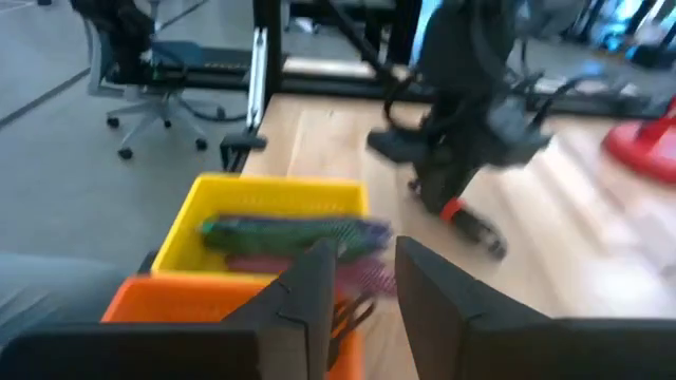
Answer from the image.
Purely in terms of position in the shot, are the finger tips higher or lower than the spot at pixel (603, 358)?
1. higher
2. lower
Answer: 1.
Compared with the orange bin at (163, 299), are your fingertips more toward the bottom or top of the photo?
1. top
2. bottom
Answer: 1.
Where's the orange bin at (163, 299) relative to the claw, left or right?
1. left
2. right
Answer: 1.
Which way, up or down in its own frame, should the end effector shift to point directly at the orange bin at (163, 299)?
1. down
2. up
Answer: 1.
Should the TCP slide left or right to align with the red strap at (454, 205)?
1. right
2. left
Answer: 1.
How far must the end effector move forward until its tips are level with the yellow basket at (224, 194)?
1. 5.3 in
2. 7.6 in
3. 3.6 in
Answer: 2.
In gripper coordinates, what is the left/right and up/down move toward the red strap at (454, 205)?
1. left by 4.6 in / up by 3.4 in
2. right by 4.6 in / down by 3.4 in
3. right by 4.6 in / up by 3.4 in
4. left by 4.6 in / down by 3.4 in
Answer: 2.
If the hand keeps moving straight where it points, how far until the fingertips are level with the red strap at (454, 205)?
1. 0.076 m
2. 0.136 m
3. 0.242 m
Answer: 3.
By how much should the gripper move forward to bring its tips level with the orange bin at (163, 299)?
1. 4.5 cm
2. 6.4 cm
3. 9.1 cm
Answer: 3.
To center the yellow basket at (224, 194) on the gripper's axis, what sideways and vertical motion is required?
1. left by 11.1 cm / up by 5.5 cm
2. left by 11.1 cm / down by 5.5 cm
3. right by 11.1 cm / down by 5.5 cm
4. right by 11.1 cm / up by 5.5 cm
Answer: 2.
